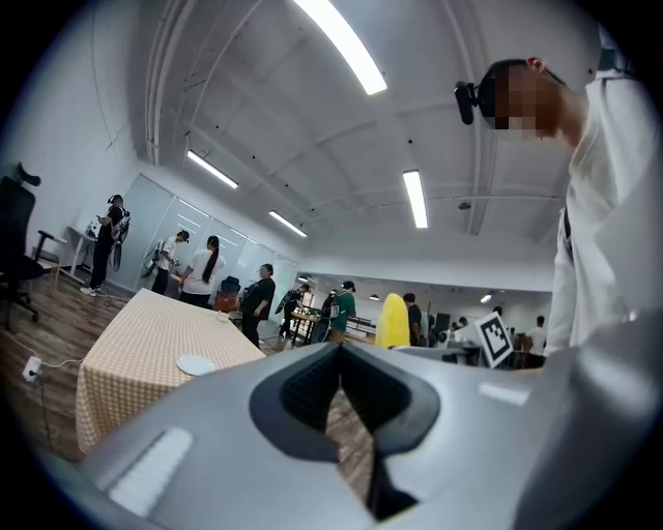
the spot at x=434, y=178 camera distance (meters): 2.42
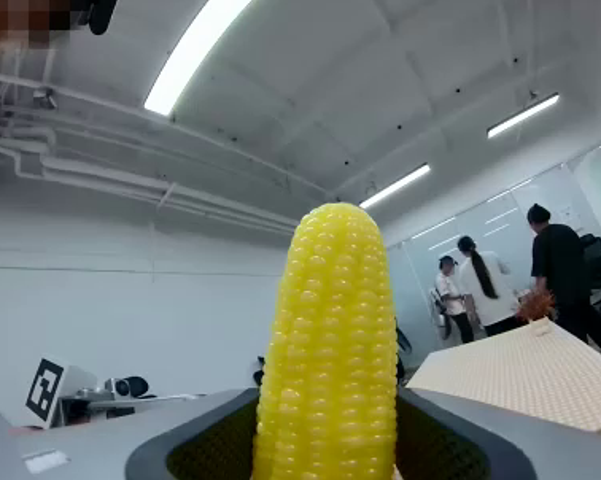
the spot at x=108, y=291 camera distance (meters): 1.82
